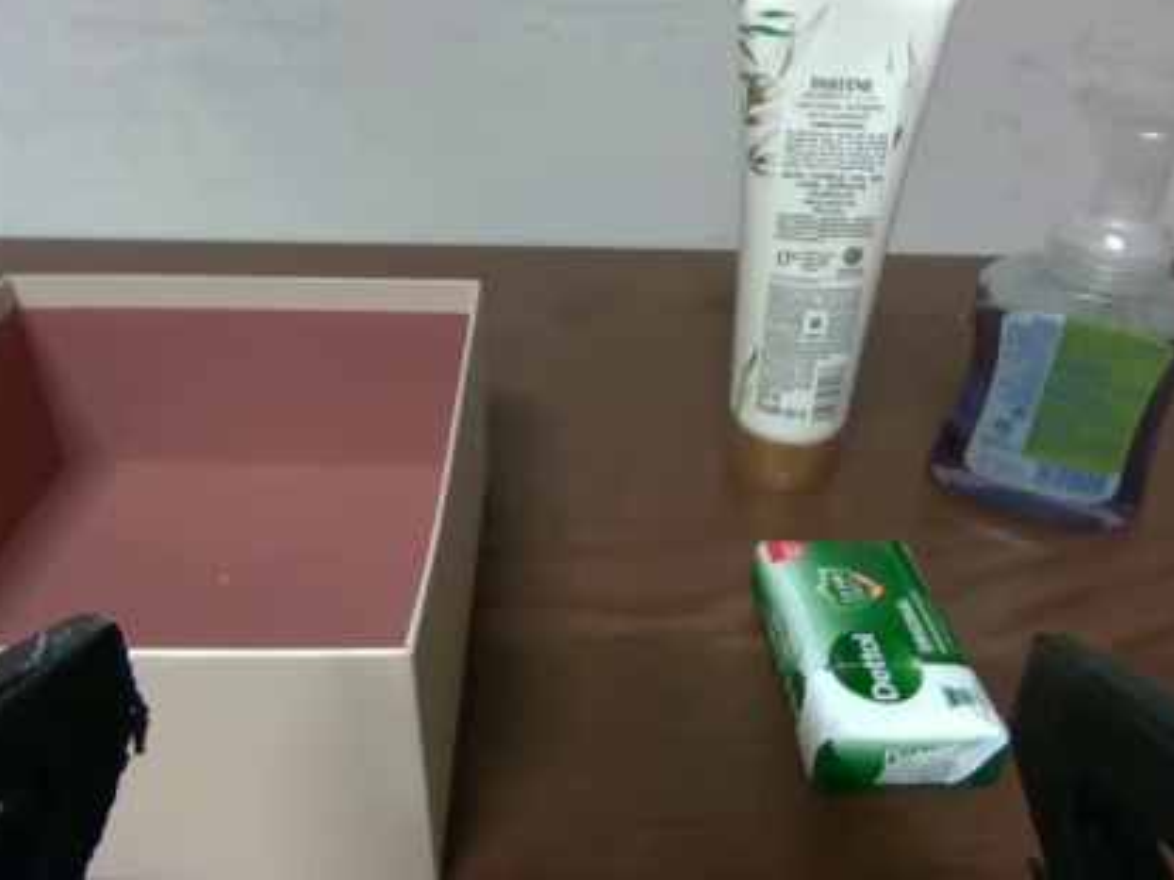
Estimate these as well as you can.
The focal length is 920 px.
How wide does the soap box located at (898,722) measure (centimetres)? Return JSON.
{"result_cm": 5.5}

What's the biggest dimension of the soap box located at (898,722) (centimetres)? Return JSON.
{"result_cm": 8.3}

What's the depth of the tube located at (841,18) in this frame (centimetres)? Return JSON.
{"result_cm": 31.5}

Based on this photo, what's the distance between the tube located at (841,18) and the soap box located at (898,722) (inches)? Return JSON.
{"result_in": 9.0}

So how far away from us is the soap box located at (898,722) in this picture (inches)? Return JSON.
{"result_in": 10.3}

